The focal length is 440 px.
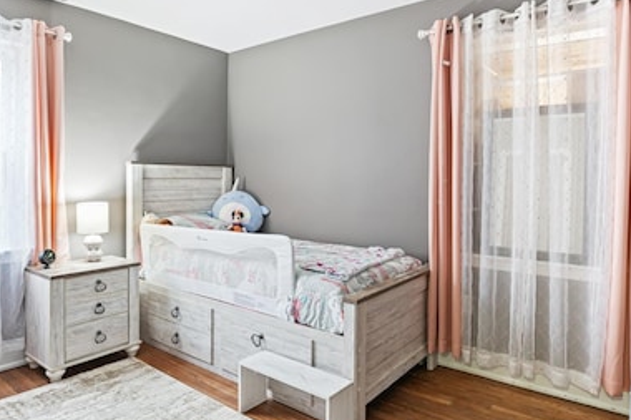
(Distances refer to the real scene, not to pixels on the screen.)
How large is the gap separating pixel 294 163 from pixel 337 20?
122 centimetres

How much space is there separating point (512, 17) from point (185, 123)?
2.70m

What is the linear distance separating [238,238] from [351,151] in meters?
1.31

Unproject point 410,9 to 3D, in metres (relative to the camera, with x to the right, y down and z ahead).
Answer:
(0.67, -1.44, 3.14)

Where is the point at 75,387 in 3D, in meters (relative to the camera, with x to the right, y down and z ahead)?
(-1.43, 1.04, 2.59)

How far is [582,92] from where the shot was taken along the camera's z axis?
2506mm

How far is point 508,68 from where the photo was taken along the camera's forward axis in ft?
8.89

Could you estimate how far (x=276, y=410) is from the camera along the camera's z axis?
2.46 meters

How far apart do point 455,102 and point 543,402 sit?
183cm

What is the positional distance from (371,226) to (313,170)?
717 mm

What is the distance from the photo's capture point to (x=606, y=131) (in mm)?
2421

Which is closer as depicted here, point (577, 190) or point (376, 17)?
point (577, 190)

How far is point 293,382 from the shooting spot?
7.14 ft

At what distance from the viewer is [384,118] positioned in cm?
331

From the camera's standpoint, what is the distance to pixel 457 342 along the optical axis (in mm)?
2939

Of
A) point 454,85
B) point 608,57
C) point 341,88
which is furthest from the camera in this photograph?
point 341,88

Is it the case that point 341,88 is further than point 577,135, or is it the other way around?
point 341,88

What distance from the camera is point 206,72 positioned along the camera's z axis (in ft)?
13.5

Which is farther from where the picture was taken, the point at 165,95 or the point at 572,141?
the point at 165,95

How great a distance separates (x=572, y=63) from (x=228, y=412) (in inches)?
105

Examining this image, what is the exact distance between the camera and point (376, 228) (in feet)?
11.2

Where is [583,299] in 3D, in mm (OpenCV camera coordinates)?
(1472, 486, 2592)

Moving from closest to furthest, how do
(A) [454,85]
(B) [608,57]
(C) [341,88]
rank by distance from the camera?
(B) [608,57] < (A) [454,85] < (C) [341,88]
